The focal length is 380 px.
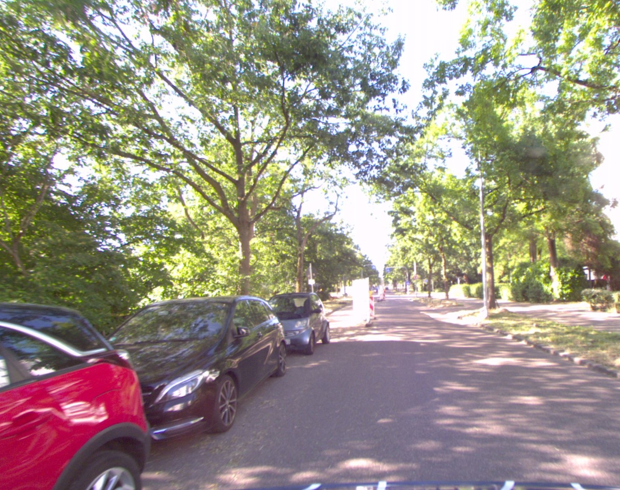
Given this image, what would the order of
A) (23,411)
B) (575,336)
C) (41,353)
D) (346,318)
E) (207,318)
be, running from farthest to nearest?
(346,318)
(575,336)
(207,318)
(41,353)
(23,411)

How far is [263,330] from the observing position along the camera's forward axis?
21.2 feet

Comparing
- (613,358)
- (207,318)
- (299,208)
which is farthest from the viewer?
(299,208)

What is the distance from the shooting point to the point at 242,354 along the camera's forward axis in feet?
16.7

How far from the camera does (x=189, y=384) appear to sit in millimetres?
4022

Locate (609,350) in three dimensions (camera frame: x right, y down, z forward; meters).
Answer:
(6.70, 2.31, 7.07)

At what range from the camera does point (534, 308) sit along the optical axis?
19.9 m

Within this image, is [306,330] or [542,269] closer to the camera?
[306,330]

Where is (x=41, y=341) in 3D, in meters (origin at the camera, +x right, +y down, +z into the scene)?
(-1.51, 0.58, 2.48)

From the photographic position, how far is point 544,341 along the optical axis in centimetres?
928

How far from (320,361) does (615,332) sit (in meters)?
9.33

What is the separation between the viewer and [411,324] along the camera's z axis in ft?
53.2

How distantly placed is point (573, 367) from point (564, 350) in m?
1.78

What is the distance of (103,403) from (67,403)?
0.73 ft

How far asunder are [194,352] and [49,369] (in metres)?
2.42

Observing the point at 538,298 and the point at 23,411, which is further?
the point at 538,298

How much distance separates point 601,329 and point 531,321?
10.1 ft

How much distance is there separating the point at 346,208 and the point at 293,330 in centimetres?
2012

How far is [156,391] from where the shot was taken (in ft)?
12.3

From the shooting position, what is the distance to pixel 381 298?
4368 centimetres

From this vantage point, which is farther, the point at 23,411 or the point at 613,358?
the point at 613,358

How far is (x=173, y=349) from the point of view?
4.77 m

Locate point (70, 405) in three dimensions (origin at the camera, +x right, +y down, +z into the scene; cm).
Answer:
(-132, 93, 234)
